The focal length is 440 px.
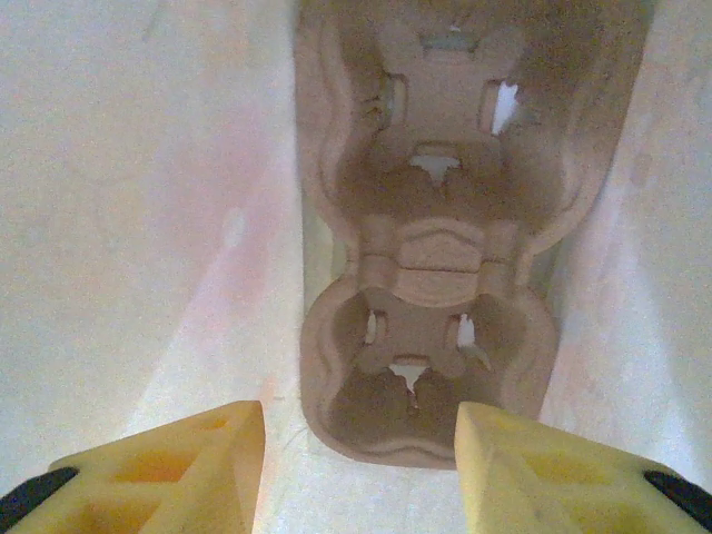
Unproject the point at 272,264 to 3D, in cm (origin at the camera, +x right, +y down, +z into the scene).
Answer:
(-2.9, -0.1, 15.4)

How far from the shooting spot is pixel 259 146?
0.427 ft

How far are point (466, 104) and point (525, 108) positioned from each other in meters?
0.025

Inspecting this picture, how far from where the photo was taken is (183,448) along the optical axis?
72 millimetres

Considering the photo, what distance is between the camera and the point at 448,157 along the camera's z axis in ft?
0.633

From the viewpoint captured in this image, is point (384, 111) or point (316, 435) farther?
point (316, 435)

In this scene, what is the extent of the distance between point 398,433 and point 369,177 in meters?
0.121

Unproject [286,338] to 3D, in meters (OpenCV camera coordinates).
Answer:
(-0.028, 0.030, 0.181)

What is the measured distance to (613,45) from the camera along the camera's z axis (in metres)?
0.131

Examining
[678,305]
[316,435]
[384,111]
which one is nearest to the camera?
[678,305]

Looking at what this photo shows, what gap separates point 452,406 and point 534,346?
0.061 meters

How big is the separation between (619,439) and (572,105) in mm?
105

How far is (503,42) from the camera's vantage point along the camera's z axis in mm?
171

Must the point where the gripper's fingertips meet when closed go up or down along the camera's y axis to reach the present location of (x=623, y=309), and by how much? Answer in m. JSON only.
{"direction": "up", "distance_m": 0.021}

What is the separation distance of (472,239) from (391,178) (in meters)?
0.044

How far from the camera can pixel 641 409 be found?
11.5 cm

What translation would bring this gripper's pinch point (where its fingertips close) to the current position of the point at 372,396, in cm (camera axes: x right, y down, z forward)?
(0.8, 3.3, 12.9)

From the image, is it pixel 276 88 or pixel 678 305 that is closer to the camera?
pixel 678 305

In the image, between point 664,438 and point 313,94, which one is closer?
point 664,438

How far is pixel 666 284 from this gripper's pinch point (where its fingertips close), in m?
0.084

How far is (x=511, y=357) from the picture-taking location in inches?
7.36

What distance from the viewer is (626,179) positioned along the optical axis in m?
0.135

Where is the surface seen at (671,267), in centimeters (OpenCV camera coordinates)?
(7.9, 0.0, 10.7)

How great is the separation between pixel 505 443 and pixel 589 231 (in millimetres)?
114

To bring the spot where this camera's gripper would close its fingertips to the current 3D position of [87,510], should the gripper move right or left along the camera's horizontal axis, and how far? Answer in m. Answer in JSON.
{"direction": "left", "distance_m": 0.037}

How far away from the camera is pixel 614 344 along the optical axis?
0.134 m

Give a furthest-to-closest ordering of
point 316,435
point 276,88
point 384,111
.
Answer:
point 316,435
point 384,111
point 276,88
